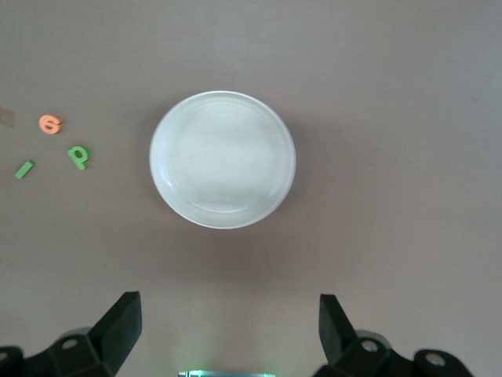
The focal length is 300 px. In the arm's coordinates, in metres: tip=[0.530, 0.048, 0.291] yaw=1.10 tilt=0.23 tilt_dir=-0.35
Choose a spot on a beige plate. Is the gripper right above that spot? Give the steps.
Beige plate: pixel (223, 160)
Going straight down, the gripper lands at: (237, 162)
Error right in the image ≈ -0.021 m
Error up in the image ≈ 0.004 m
Image right, in the arm's axes = (cos(yaw), sin(yaw)) = (cos(1.10), sin(1.10)) = (0.454, 0.891)
Image up, in the arm's axes = (-sin(yaw), cos(yaw)) = (-0.891, 0.454)
Move = error right × image right + error up × image up = -0.021 × (0.454, 0.891) + 0.004 × (-0.891, 0.454) = (-0.013, -0.017) m
Goal = tip + move = (0.530, 0.048) + (-0.013, -0.017) = (0.517, 0.031) m
Length of the move = √((-0.013)² + (-0.017)²) = 0.021 m
Lined up (within 0.02 m)? 0.021 ≥ 0.02, so no
